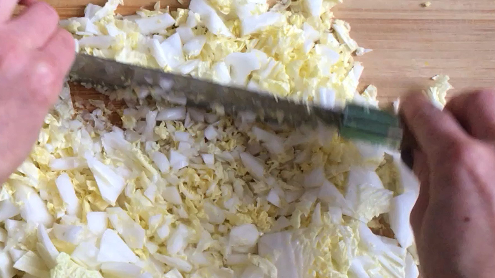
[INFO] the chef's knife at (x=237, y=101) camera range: 0.52m.
